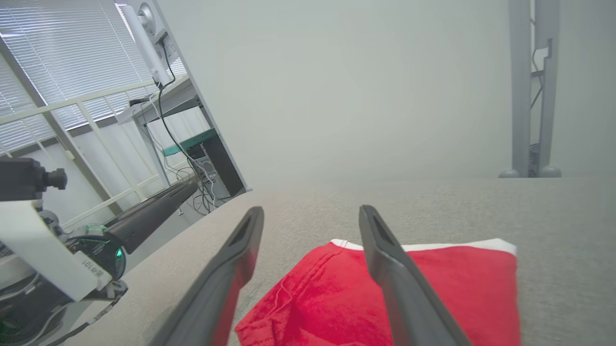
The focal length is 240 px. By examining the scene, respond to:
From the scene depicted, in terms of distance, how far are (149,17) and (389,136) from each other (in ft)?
3.815

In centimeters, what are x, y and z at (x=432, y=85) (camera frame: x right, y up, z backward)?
(30.2, 25.3, -55.5)

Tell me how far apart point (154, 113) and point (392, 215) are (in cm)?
136.7

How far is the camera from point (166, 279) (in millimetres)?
403

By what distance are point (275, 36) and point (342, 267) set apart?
0.716 metres

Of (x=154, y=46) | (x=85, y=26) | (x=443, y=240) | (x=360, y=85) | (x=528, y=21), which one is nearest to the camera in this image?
(x=443, y=240)

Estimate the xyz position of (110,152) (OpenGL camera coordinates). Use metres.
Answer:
(-1.639, 0.331, -1.966)

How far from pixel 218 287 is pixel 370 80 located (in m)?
0.670

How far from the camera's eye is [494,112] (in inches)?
20.62

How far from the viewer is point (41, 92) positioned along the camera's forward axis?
5.370ft

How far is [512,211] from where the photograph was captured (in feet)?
0.814

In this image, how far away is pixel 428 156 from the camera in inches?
25.72

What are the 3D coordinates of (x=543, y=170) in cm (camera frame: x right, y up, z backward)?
(56.0, 5.1, -53.4)

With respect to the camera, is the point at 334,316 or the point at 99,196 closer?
the point at 334,316

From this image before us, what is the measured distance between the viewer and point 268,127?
0.886 m

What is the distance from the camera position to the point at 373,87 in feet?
2.055

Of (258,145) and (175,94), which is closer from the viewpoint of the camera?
(258,145)

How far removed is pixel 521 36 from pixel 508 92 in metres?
0.107

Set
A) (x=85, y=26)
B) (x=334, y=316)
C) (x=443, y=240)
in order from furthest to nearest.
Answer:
(x=85, y=26)
(x=443, y=240)
(x=334, y=316)

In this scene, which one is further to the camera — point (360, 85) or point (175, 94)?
point (175, 94)

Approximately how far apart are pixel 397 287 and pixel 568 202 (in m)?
0.293

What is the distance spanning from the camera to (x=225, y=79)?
2.832 ft

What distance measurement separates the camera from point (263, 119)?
0.877 metres
